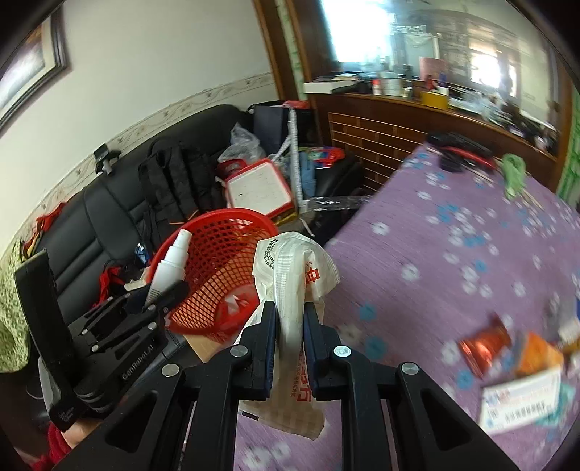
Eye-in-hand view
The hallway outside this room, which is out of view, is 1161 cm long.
**What's the as-the-crow-flies distance from the purple flowered tablecloth seen at <453, 261> to the crumpled white wrapper seen at <294, 275>, in cm?**
26.0

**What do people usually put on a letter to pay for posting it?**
A postage stamp

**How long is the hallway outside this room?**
1161 cm

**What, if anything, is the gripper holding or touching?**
It is holding a crumpled white wrapper or bag with some red and orange print.

**How far is the purple flowered tablecloth seen at <453, 261> from me, looking through this camera, in cm?**
24.2

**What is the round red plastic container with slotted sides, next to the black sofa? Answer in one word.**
Basket

**Please tell me the depth of the spot at pixel <469, 189> as seen from the camera. Report lengths in cm.**
33.3

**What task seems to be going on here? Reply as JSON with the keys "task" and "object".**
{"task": "picking up litter and moving it toward a red basket", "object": "crumpled white wrapper"}

**Checking: how far is the crumpled white wrapper seen at <294, 275> from my camera right now, in cm?**
11.2

